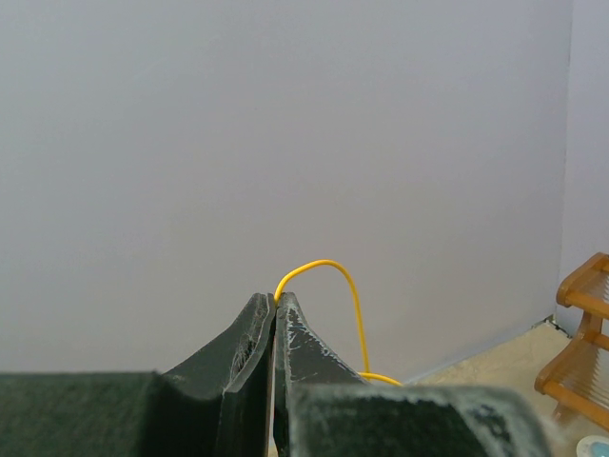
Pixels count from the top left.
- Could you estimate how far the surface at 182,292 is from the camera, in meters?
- 0.592 m
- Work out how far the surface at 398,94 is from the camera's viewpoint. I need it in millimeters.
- 572 mm
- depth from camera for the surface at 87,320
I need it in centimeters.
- 56.8 cm
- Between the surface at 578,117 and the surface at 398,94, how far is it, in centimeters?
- 34.5 cm
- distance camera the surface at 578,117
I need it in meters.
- 0.685 m
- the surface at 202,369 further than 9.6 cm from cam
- No
